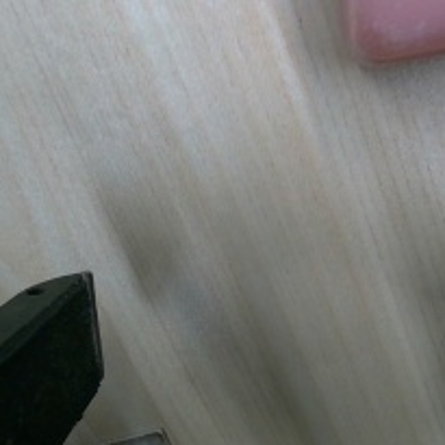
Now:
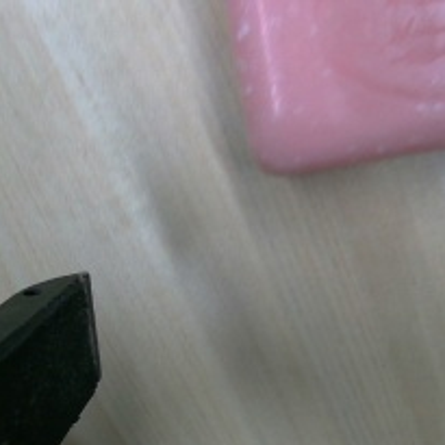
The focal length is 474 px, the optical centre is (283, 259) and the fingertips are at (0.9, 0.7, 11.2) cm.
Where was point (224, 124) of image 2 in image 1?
[299, 15]
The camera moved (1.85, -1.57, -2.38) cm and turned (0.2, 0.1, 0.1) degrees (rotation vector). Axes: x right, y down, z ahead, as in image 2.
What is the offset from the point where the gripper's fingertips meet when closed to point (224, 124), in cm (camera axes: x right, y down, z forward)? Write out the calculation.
In image 1: (299, 15)
Lens distortion: small
With the camera's turn undone = (299, 15) rotated by (-0.2, -0.1, -0.1) degrees = (298, 17)
Parallax in y = 17 - 124 = -107 px
Pixels from centre = 17 - 259 = -242 px
Depth = (focal length * move down - pixels from centre * move ahead) / parallax = (474 * (-1.57) - (-242) * (-2.38)) / (-107) = (-744.18 - 575.96) / (-107) = -1320.14 / (-107) = 12.3 cm
Right of the camera = (x - centre x) * depth / focal length = (224 - 283) * 12.3 / 474 = -1.5 cm
Down from the camera = (y - centre y) * depth / focal length = (124 - 259) * 12.3 / 474 = -3.5 cm
From the fingertips = (right, down, depth) - fingertips = (-1.5, -3.5, 12.3) - (0.9, 0.7, 11.2) = (-2.4, -4.2, 1.1) cm
Would the fingertips close on that exact spot? no
